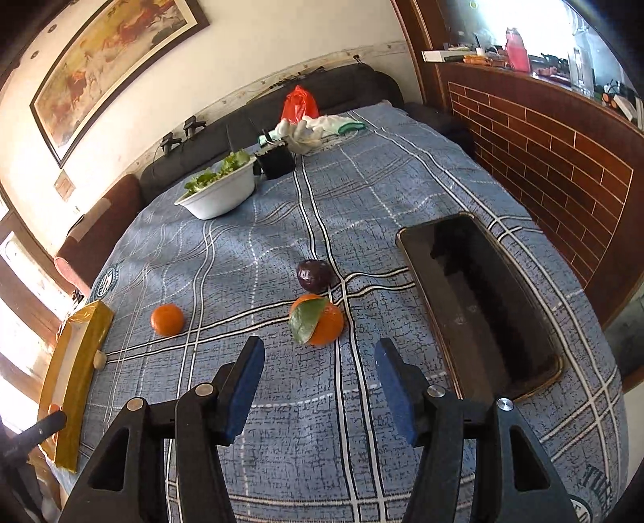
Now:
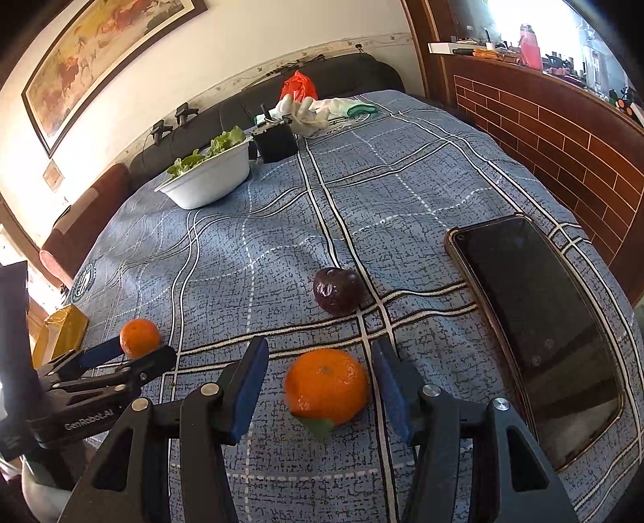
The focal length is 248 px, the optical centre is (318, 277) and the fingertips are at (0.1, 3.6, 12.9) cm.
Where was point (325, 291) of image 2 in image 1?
[304, 276]
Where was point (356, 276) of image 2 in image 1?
[326, 264]
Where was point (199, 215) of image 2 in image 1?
[213, 224]
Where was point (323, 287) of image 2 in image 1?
[303, 273]
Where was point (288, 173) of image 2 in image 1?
[286, 189]
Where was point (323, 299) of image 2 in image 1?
[302, 281]
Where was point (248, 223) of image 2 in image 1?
[253, 230]
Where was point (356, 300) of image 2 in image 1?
[328, 281]
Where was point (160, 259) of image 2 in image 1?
[181, 261]
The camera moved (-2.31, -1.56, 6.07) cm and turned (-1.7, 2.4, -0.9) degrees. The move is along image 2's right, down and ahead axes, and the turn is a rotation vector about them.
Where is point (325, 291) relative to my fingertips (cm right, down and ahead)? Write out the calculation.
Match in image 1: (304, 276)
Lens distortion: small
Without the rotation = (304, 276) rotated by (1.7, -2.4, 0.9) degrees = (294, 268)
Disparity in x = 294 - 325 = -31 px
Pixels from centre = 294 - 318 = -24 px
Depth = (focal length · move right - pixels from centre · move ahead) / disparity = (248 · (-2.31) - (-24) · 6.07) / (-31) = (-572.88 - (-145.68)) / (-31) = -427.2 / (-31) = 13.8 cm
Right of the camera = (x - centre x) · depth / focal length = (325 - 318) · 13.8 / 248 = 0.4 cm
Down from the camera = (y - centre y) · depth / focal length = (291 - 277) · 13.8 / 248 = 0.8 cm
Offset = (right, down, depth) - fingertips = (0.4, 0.8, 13.8) - (0.1, 3.6, 12.9) = (0.3, -2.8, 0.9) cm
Would closing now pinch that exact spot? no
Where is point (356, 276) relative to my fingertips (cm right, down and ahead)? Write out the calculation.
Match in image 1: (326, 264)
Lens distortion: small
Without the rotation = (326, 264) rotated by (1.7, -2.4, 0.9) degrees = (316, 257)
Disparity in x = 316 - 356 = -40 px
Pixels from centre = 316 - 318 = -2 px
Depth = (focal length · move right - pixels from centre · move ahead) / disparity = (248 · (-2.31) - (-2) · 6.07) / (-40) = (-572.88 - (-12.14)) / (-40) = -560.74 / (-40) = 14.0 cm
Right of the camera = (x - centre x) · depth / focal length = (356 - 318) · 14.0 / 248 = 2.1 cm
Down from the camera = (y - centre y) · depth / focal length = (276 - 277) · 14.0 / 248 = -0.1 cm
Offset = (right, down, depth) - fingertips = (2.1, -0.1, 14.0) - (0.1, 3.6, 12.9) = (2.0, -3.7, 1.1) cm
Would closing now pinch that exact spot? no
